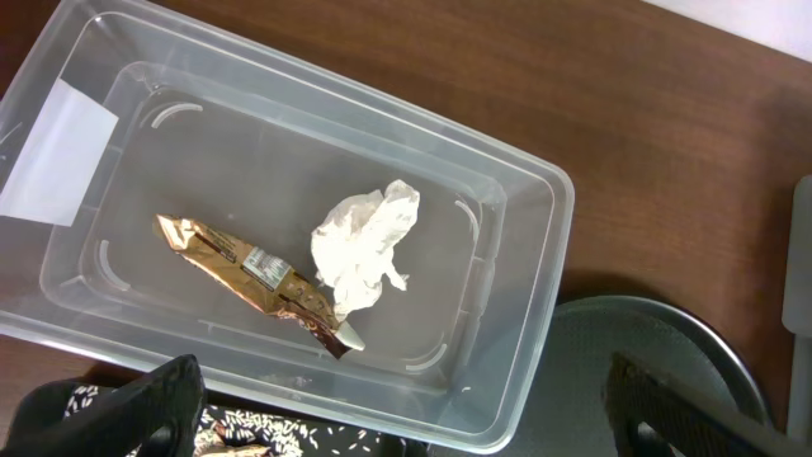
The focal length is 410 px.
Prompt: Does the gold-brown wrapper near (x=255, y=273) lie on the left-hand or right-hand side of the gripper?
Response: Left.

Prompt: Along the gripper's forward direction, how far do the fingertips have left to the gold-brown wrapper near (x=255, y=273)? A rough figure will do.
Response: ~7 inches.

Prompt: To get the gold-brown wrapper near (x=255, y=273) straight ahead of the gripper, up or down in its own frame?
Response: Down.

